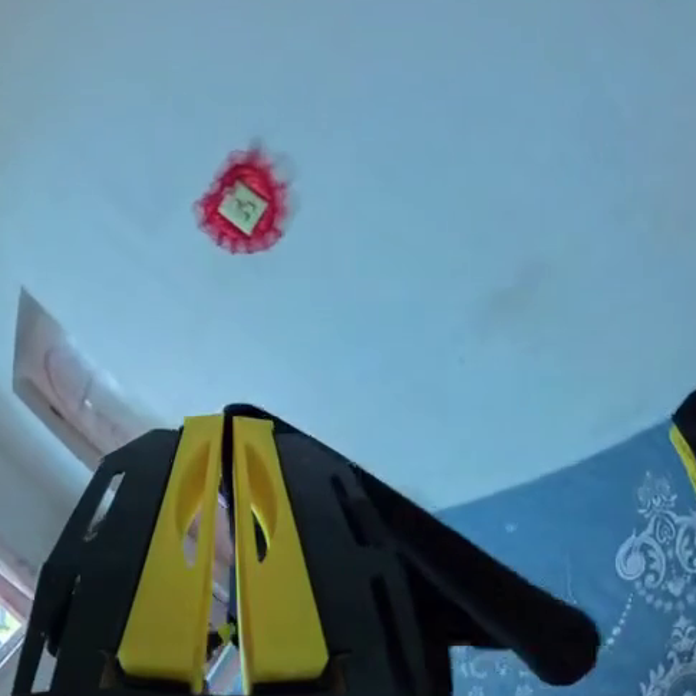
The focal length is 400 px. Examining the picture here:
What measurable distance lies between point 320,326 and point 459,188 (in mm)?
519

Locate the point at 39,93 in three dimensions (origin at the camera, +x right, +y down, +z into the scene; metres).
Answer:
(-0.920, -0.926, 0.953)

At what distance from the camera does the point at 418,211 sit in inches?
36.80

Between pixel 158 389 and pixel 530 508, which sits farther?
pixel 158 389

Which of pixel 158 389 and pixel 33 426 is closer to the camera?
pixel 158 389

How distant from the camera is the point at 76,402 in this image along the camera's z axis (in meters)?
1.911

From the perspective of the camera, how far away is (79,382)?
1779 millimetres

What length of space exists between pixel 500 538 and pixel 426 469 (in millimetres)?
333

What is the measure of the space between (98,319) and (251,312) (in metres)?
0.722

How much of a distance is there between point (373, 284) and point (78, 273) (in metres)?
1.110

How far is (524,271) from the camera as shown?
3.032 feet

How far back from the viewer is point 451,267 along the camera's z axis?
0.975 metres

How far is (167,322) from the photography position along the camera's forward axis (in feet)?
4.276

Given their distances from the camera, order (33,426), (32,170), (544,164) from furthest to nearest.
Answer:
(33,426)
(32,170)
(544,164)

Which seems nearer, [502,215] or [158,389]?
[502,215]

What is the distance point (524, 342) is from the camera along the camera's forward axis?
3.279 feet

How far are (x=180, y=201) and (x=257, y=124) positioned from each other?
1.084ft

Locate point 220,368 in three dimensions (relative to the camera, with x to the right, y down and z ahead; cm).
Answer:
(-43.4, 6.3, 133.5)

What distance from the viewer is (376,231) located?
3.232 ft

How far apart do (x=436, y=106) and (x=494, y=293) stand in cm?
43.2

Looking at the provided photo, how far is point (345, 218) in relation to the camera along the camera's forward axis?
990mm

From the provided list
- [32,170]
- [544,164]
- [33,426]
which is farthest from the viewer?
[33,426]

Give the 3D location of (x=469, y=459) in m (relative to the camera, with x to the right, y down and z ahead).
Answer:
(0.386, 0.323, 1.209)
